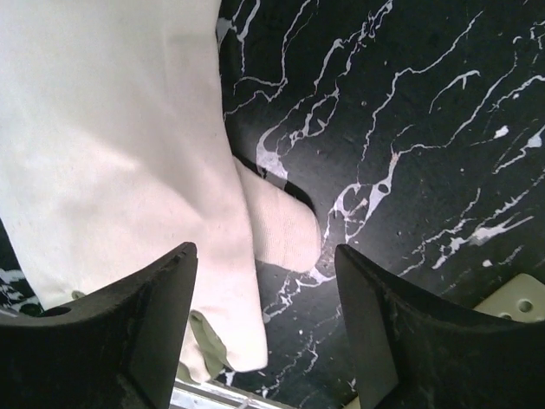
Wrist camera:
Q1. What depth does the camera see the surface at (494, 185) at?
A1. 19.4 centimeters

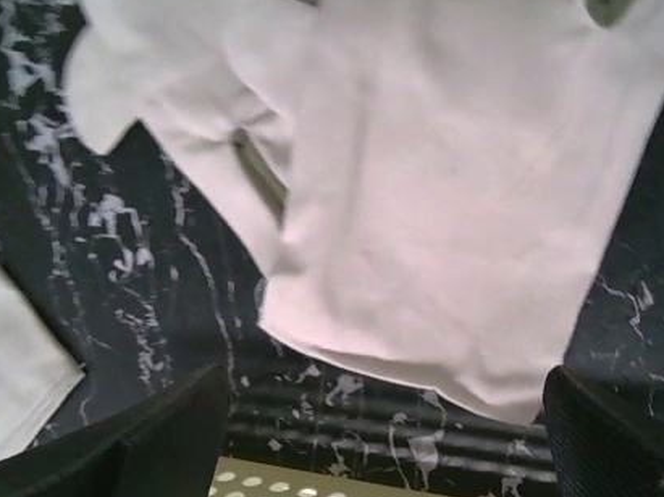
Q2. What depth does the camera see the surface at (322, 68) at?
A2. 24.9 centimeters

